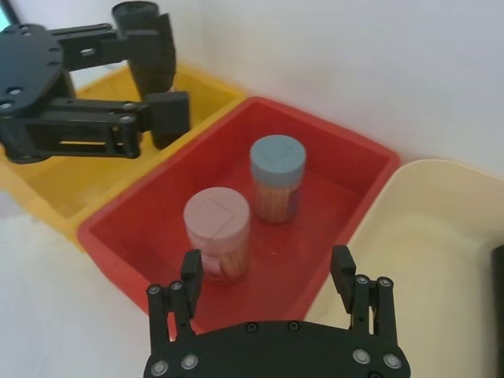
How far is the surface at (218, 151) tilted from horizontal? 88°
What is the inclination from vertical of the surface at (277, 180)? 1°
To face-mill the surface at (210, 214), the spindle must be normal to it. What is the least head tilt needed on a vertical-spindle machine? 2°
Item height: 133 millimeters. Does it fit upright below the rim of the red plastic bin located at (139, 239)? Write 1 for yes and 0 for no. 0
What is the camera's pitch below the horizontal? 50°
